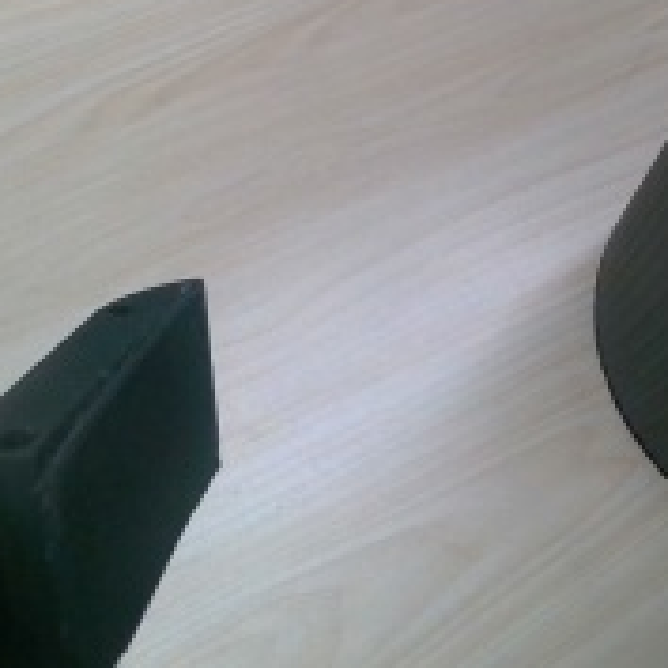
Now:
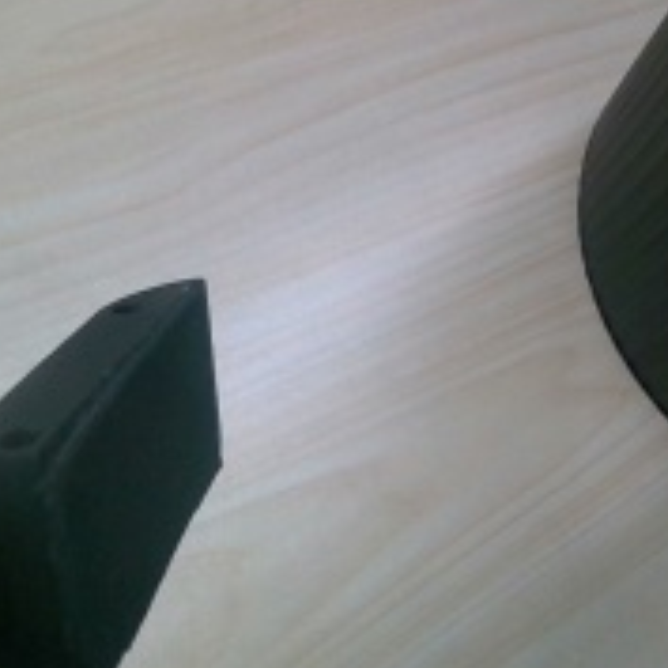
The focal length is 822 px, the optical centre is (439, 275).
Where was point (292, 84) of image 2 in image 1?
[367, 228]
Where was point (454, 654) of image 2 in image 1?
[503, 667]
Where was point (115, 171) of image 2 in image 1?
[240, 306]
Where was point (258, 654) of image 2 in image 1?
[357, 666]
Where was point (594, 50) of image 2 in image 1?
[606, 179]
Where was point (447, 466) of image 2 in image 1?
[494, 523]
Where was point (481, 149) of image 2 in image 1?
[515, 269]
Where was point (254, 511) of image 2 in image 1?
[351, 559]
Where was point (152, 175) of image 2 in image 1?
[267, 307]
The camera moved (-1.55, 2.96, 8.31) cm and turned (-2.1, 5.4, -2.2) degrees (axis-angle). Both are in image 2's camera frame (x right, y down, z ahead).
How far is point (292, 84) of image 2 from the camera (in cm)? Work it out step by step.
Same point in image 1: (367, 228)
Lens distortion: small
Corrected for the turn = (367, 228) rotated by (2.1, -5.4, 2.2) degrees = (290, 193)
Disparity in y = 193 - 84 = 109 px
Pixels from centre = 193 - 275 = -82 px
Depth = (focal length * move down - pixels from centre * move ahead) / disparity = (822 * 2.96 - (-82) * 8.31) / 109 = (2433.12 - (-681.42)) / 109 = 3114.54 / 109 = 28.6 cm
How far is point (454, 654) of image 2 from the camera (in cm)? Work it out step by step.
Same point in image 1: (503, 667)
Lens distortion: small
Corrected for the turn = (503, 667) rotated by (2.1, -5.4, 2.2) degrees = (411, 631)
Disparity in x = 411 - 454 = -43 px
Pixels from centre = 411 - 439 = -28 px
Depth = (focal length * move right - pixels from centre * move ahead) / disparity = (822 * (-1.55) - (-28) * 8.31) / (-43) = (-1274.1 - (-232.68)) / (-43) = -1041.42 / (-43) = 24.2 cm
